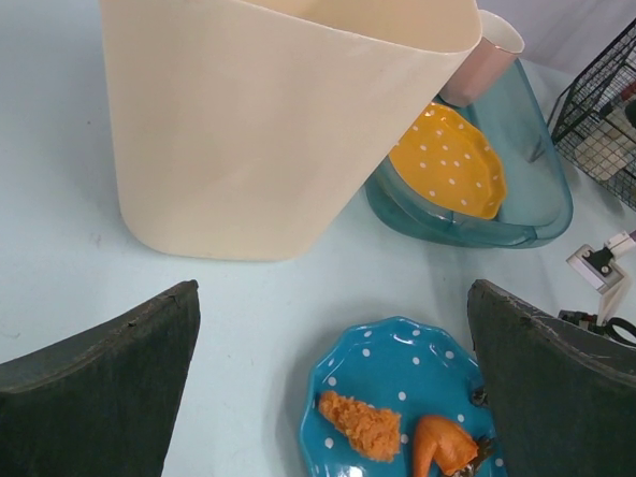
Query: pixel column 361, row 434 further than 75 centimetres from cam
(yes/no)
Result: No.
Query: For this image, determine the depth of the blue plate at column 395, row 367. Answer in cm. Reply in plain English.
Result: Relative to the camera, the blue plate at column 395, row 367 sits at a depth of 41.8 centimetres.
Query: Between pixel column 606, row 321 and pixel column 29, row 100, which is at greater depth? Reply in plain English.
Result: Of the two, pixel column 606, row 321 and pixel column 29, row 100, the farther is pixel column 29, row 100.
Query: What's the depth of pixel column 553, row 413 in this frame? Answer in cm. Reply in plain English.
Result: The range from the camera to pixel column 553, row 413 is 8.9 centimetres.
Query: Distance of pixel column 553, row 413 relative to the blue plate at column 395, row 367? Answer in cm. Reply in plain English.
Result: Measured in 3D, the distance from the blue plate at column 395, row 367 to pixel column 553, row 413 is 34.0 centimetres.
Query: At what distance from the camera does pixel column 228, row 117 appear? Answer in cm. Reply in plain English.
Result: Along the camera's viewing axis, pixel column 228, row 117 is 25.5 centimetres out.
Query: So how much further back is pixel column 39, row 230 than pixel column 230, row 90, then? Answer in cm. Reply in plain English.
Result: Along the depth axis, pixel column 39, row 230 lies beyond pixel column 230, row 90 by 14.5 centimetres.
